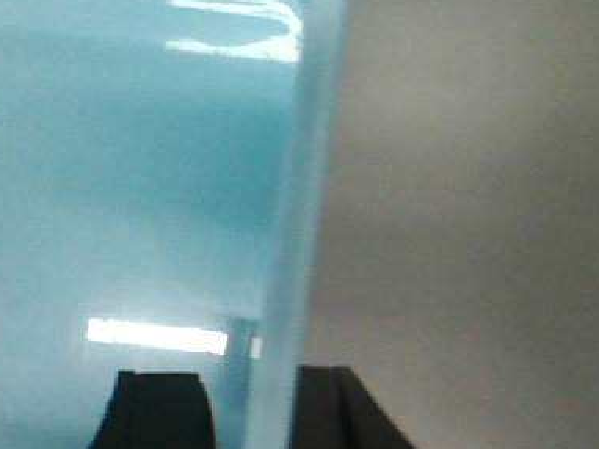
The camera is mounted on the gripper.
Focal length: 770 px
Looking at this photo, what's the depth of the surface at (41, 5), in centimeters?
Approximately 19.7 cm.
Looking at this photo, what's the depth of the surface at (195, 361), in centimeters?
Approximately 19.2 cm.
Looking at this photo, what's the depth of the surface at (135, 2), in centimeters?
Approximately 19.9 cm.
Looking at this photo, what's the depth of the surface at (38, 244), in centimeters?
Approximately 18.9 cm.
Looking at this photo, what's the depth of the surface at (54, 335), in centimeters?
Approximately 19.0 cm.
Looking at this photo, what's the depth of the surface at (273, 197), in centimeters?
Approximately 20.3 cm.
